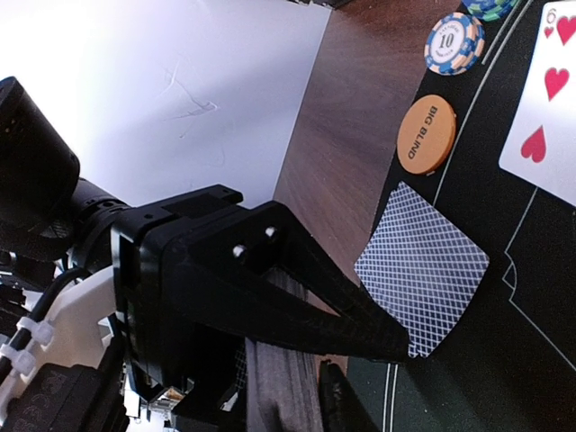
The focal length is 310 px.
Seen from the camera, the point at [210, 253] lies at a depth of 3.6 in.
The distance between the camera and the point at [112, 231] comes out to 3.6 in.
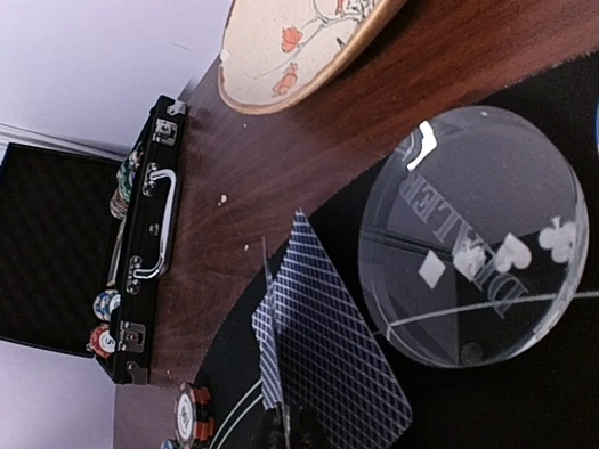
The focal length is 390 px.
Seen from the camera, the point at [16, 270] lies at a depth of 17.5 in.
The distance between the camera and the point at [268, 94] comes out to 6.4 in.
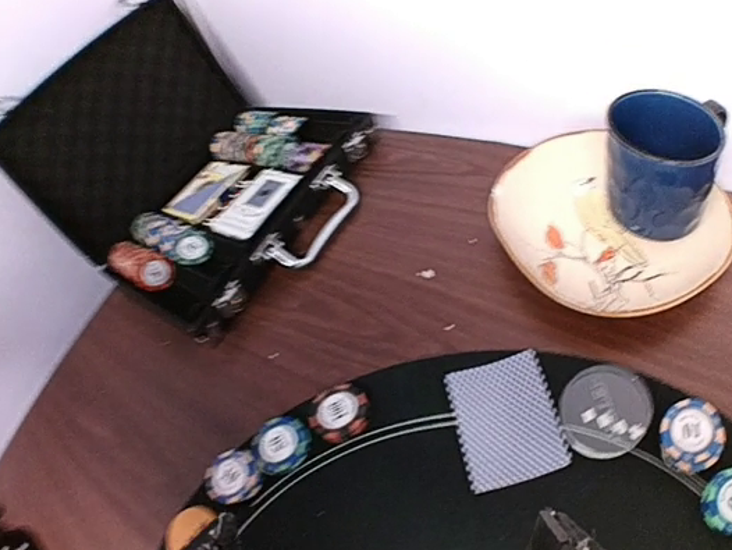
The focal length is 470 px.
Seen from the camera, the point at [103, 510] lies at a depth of 13.1 in.
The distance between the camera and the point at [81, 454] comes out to 14.8 in.
